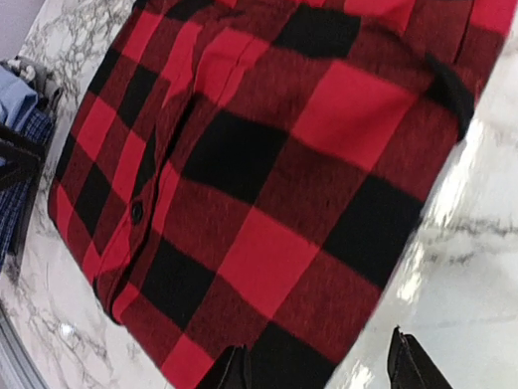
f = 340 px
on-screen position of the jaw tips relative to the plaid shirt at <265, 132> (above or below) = below
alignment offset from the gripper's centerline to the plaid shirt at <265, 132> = 1.9 centimetres to the left, then 4.4 centimetres up
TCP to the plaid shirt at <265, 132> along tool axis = 8.4 centimetres
